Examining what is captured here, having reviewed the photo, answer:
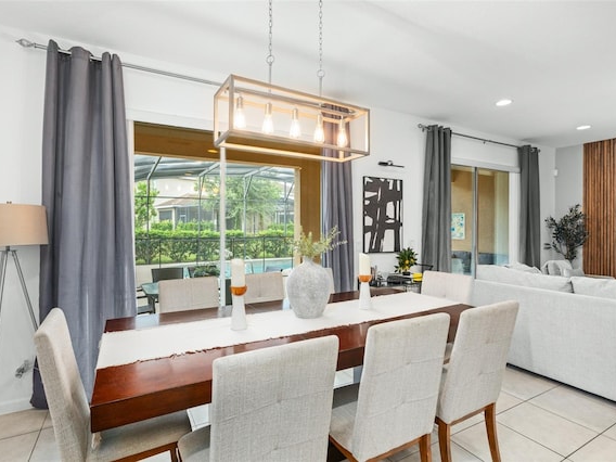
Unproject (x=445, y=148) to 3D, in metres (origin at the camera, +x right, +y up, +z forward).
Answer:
(1.84, 1.12, 4.78)

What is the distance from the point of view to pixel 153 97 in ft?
10.1

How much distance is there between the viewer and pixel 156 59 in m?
3.06

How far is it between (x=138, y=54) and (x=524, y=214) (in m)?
5.83

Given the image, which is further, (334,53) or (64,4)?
(334,53)

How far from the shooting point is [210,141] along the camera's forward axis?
3487 mm

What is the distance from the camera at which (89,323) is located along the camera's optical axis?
107 inches

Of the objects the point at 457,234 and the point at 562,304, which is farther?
the point at 457,234

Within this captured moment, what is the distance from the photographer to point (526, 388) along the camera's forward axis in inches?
113

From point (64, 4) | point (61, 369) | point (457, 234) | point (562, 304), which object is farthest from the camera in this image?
point (457, 234)

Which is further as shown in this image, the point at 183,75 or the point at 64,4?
the point at 183,75

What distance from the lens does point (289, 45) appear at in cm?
277

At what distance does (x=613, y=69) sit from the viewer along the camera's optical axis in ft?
10.6

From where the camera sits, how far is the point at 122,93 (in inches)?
111

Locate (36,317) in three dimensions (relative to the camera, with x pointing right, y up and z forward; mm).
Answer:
(-2043, -648, 2662)

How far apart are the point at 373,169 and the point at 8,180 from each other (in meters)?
3.47

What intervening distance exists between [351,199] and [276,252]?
1720mm

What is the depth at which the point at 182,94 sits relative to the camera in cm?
319

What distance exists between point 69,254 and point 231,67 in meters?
2.07

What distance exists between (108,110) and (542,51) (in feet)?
11.4

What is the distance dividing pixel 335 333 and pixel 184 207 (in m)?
2.61

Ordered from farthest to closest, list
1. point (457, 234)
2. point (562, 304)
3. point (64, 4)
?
point (457, 234) → point (562, 304) → point (64, 4)

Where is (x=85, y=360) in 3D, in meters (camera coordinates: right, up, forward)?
(-1.66, -0.97, 2.64)
